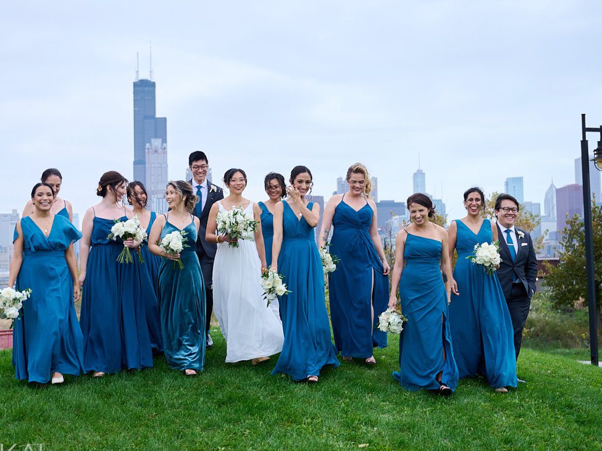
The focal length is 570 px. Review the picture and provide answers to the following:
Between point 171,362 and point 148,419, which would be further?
point 171,362

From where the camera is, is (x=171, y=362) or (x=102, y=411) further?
(x=171, y=362)

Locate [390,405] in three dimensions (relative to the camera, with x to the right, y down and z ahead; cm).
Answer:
(109, 220, 712)

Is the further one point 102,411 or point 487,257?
point 487,257

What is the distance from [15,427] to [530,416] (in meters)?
5.93

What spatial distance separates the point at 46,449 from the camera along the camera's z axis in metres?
5.57

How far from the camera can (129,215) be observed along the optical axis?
26.8 ft

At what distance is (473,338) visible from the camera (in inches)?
327

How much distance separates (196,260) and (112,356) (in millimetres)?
1761

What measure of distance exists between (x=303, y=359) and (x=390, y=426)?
1.69 metres

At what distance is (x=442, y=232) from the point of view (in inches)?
306

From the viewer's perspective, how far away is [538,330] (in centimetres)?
2929

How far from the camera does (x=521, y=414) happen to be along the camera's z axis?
725cm

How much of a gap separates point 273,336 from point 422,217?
2900 mm

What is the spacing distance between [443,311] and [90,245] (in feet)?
16.3

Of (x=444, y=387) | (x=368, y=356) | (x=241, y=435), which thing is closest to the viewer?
(x=241, y=435)

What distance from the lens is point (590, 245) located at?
12.5m

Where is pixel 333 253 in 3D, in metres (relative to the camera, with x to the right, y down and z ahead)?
(0.49, 0.44, 8.90)

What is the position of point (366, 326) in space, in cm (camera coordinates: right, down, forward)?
(99, 154, 883)

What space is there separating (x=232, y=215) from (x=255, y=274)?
3.64ft

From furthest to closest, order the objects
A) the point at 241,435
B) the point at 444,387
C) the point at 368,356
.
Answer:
the point at 368,356, the point at 444,387, the point at 241,435

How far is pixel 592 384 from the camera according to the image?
29.9 feet

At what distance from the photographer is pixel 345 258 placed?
8813 millimetres
